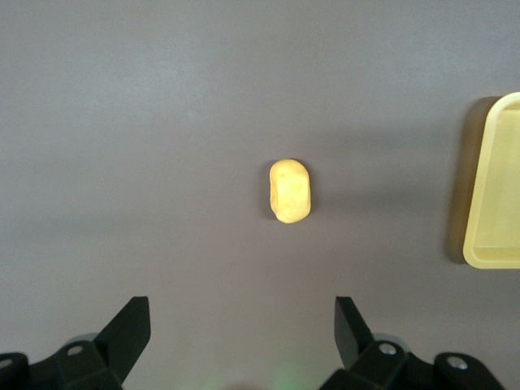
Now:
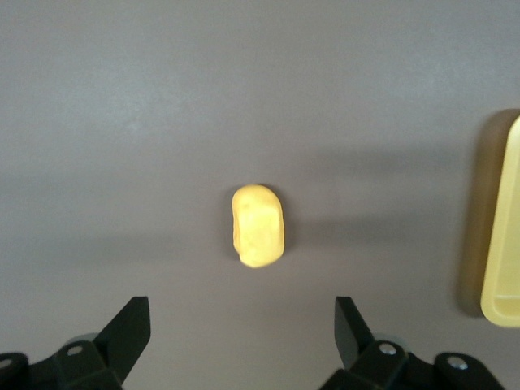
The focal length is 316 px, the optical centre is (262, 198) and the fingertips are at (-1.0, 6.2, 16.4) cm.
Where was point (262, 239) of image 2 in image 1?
[294, 201]
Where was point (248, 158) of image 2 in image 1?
[282, 138]
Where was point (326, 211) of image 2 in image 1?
[343, 180]
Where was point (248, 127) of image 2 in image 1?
[282, 113]
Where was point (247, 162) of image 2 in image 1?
[281, 141]
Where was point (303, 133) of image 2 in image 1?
[325, 118]
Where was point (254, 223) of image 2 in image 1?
[289, 189]
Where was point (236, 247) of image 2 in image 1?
[273, 208]
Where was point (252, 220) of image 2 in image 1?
[287, 186]
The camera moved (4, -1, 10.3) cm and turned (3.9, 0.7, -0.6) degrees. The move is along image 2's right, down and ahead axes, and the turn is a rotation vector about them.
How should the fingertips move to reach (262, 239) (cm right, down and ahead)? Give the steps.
Match in image 1: (294, 201)
Lens distortion: small
With the camera's turn undone = (294, 201) rotated by (-3.9, -0.7, 0.6) degrees = (290, 223)
Parallax in x = 290 - 262 = 28 px
Pixels from centre = 290 - 262 = 28 px
Depth = (focal length * move right - pixels from centre * move ahead) / parallax = (316 * 4 - 28 * 10.3) / 28 = (1264 - 288.4) / 28 = 975.6 / 28 = 34.8 cm
Right of the camera = (x - centre x) * depth / focal length = (262 - 262) * 34.8 / 316 = 0.0 cm
Down from the camera = (y - centre y) * depth / focal length = (239 - 198) * 34.8 / 316 = 4.5 cm
From the fingertips = (right, down, depth) - fingertips = (0.0, 4.5, 34.8) - (-1.0, 6.2, 16.4) = (1.0, -1.7, 18.4) cm
Is that point where the fingertips would close? no
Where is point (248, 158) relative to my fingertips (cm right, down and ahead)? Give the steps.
Match in image 1: (282, 138)
Lens distortion: small
With the camera's turn undone = (282, 138) rotated by (-3.9, -0.7, 0.6) degrees = (278, 160)
Parallax in x = 278 - 248 = 30 px
Pixels from centre = 278 - 262 = 16 px
Depth = (focal length * move right - pixels from centre * move ahead) / parallax = (316 * 4 - 16 * 10.3) / 30 = (1264 - 164.8) / 30 = 1099.2 / 30 = 36.6 cm
Right of the camera = (x - centre x) * depth / focal length = (248 - 262) * 36.6 / 316 = -1.6 cm
Down from the camera = (y - centre y) * depth / focal length = (158 - 198) * 36.6 / 316 = -4.6 cm
From the fingertips = (right, down, depth) - fingertips = (-1.6, -4.6, 36.6) - (-1.0, 6.2, 16.4) = (-0.6, -10.8, 20.2) cm
Is that point where the fingertips would close? no
